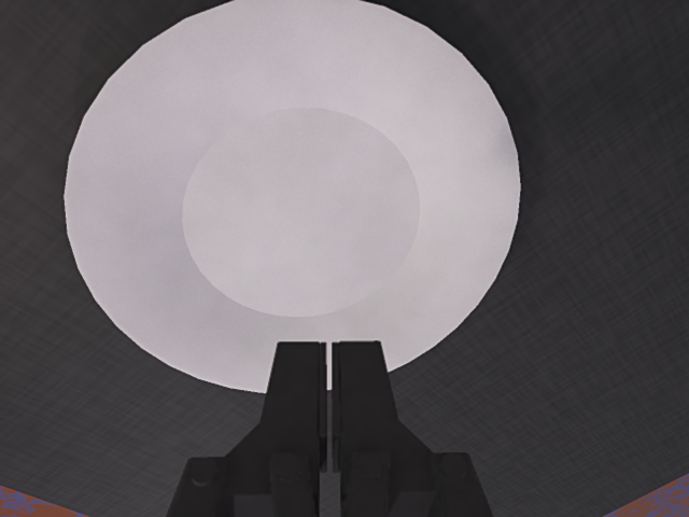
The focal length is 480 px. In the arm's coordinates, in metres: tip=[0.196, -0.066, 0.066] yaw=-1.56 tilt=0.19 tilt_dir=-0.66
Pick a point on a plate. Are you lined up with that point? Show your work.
Plate: pixel (291, 187)
Spot straight below the gripper: (298, 180)
Offset right in the picture ≈ -0.003 m
Offset up in the picture ≈ -0.004 m
Picture right, in the arm's axes = (cos(yaw), sin(yaw)) = (cos(-1.56), sin(-1.56)) = (0.011, -1.000)
Picture up, in the arm's axes = (-sin(yaw), cos(yaw)) = (1.000, 0.011)
Move = offset right × picture right + offset up × picture up = -0.003 × (0.011, -1.000) + (-0.004) × (1.000, 0.011) = (-0.004, 0.003) m
Goal = tip + move = (0.196, -0.066) + (-0.004, 0.003) = (0.192, -0.063) m
Distance to move = √((-0.004)² + 0.003²) = 0.005 m
Lined up (within 0.02 m)? 0.005 < 0.02, so yes
